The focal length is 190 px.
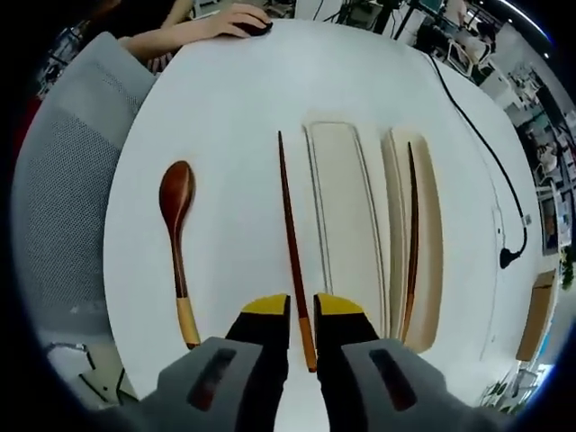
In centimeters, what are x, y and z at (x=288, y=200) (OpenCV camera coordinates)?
(-0.7, -0.9, 16.6)

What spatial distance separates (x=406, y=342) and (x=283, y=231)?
0.530ft

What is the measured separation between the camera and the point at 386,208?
17.1 centimetres

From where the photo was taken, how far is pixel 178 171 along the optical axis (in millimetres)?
154

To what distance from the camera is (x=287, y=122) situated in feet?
0.610

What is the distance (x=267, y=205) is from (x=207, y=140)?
9.7 centimetres

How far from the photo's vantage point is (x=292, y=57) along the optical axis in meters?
0.219

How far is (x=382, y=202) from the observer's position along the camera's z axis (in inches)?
6.78

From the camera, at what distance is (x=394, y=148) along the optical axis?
176 millimetres

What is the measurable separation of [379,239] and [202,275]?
0.162 m

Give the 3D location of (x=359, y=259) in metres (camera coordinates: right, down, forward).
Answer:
(0.056, 0.043, 0.158)

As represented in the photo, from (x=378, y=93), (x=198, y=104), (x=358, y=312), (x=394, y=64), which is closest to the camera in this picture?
(x=358, y=312)

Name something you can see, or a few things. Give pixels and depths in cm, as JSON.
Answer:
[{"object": "loose chopstick", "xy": [291, 236], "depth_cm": 15.9}, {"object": "cutlery case", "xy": [346, 217], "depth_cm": 16.6}, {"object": "wooden spoon", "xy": [176, 247], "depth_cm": 14.3}, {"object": "deeper tray", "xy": [423, 242], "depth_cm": 15.5}, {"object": "white table", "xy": [229, 108], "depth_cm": 18.6}]

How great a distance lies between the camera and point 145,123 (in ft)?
0.578

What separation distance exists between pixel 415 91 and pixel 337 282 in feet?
1.059

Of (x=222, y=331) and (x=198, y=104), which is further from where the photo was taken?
(x=198, y=104)

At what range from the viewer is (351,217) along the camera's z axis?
0.545 ft

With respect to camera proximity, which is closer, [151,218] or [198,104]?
[151,218]
